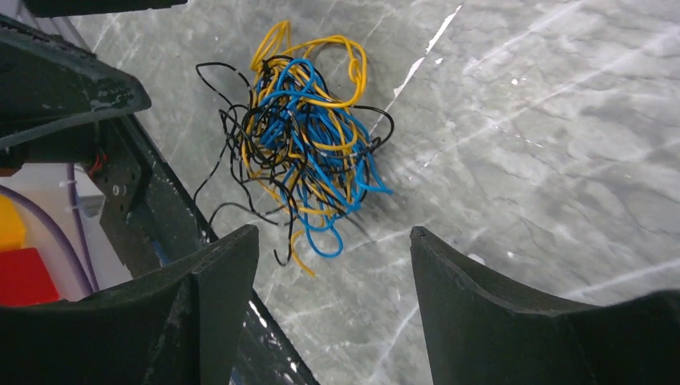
From the viewpoint of this photo, the surface at [406, 241] is 18 cm away.
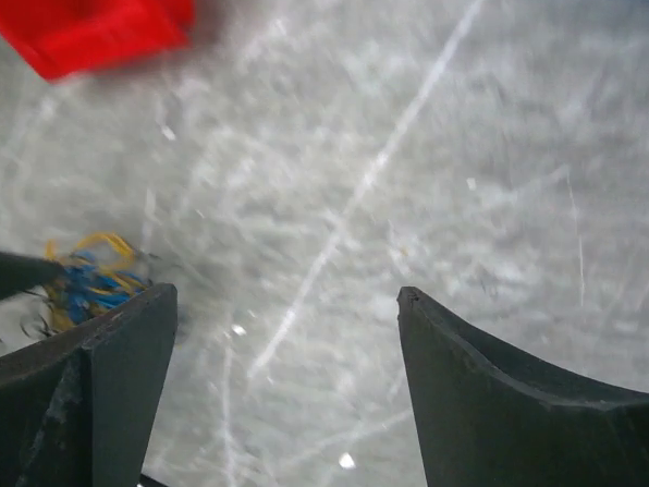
From the viewpoint of this photo, the surface at [54, 418] is 8 cm away.
